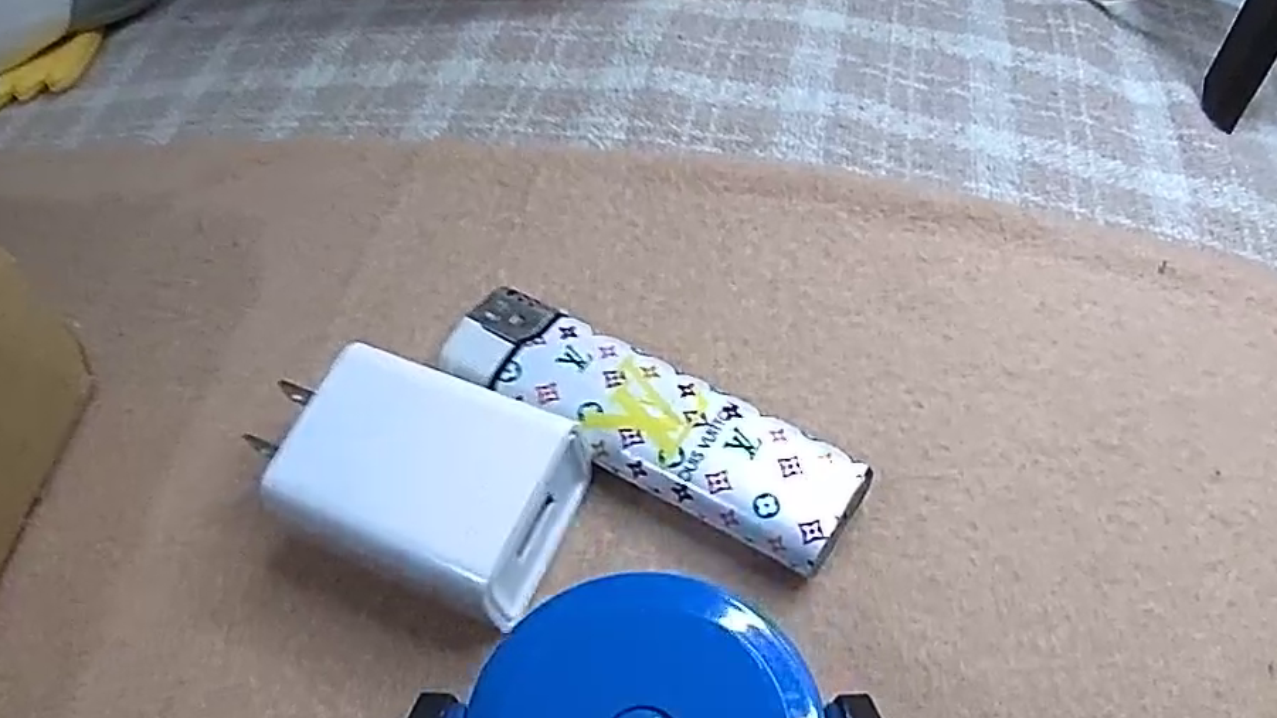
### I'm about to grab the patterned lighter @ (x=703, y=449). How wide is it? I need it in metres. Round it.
0.02 m

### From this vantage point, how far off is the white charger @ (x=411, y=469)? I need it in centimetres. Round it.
I'd estimate 14 cm.

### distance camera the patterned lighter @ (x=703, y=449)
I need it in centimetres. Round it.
That's 15 cm.

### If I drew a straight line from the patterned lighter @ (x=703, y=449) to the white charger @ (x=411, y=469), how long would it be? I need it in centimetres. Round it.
Estimated: 5 cm.

